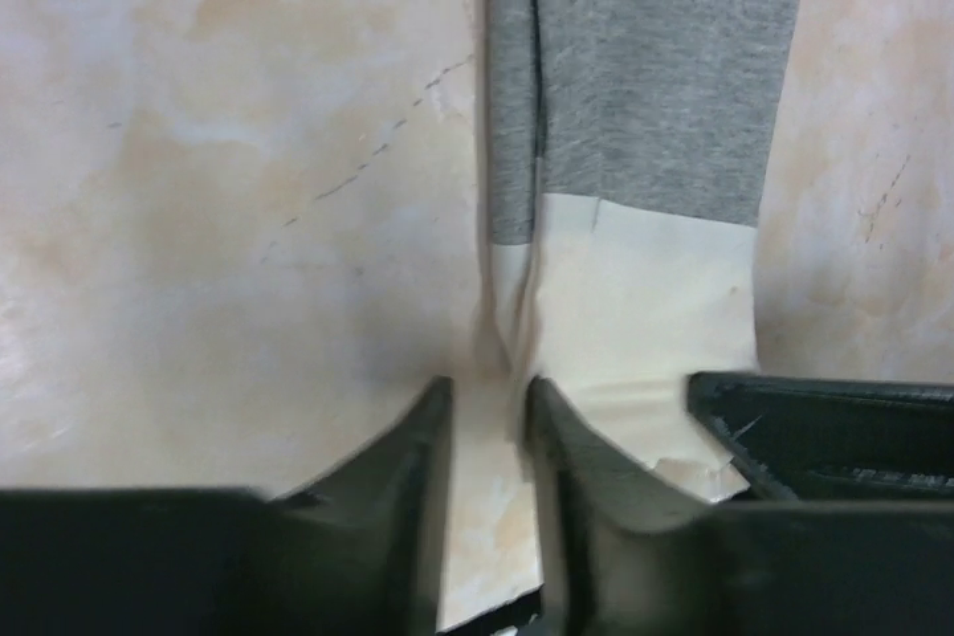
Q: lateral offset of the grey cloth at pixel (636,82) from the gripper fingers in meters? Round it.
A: Right 0.04 m.
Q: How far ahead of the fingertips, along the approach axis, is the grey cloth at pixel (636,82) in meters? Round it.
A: 0.06 m.
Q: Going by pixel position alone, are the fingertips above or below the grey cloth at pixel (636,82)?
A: Below.
